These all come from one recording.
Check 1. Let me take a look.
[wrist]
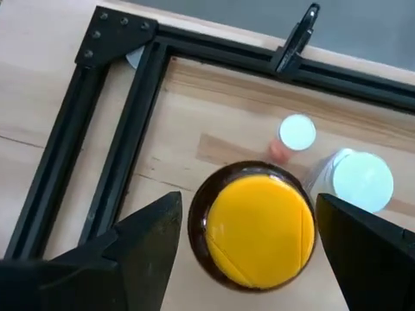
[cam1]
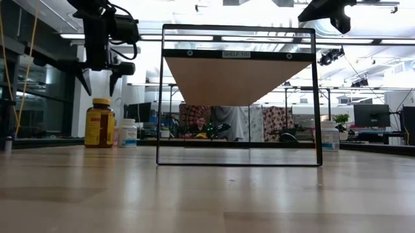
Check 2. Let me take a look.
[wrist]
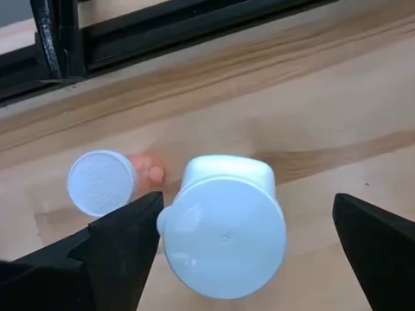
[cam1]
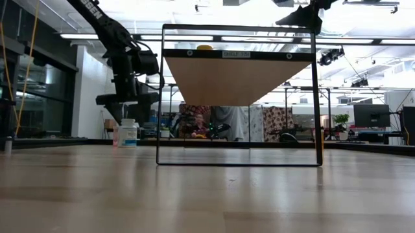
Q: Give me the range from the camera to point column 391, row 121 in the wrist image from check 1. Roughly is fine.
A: 25 cm
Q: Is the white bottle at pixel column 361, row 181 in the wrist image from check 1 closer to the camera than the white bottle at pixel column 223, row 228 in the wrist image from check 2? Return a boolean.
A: false
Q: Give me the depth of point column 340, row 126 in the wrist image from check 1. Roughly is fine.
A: 26 cm
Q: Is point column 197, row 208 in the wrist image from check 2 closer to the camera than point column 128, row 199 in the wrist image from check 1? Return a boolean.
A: true
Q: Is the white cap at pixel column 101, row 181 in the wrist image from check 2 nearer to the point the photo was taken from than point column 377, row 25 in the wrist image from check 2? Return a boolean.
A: true
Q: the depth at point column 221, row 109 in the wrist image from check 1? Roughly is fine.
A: 27 cm
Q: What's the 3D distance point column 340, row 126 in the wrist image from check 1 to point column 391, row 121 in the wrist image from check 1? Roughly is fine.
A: 5 cm
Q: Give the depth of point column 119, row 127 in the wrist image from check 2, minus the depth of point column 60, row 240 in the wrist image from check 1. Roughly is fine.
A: -8 cm
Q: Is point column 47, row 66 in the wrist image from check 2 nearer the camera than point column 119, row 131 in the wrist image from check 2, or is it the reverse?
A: point column 47, row 66 in the wrist image from check 2
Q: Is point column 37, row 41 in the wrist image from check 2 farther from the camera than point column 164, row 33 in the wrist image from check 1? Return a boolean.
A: false
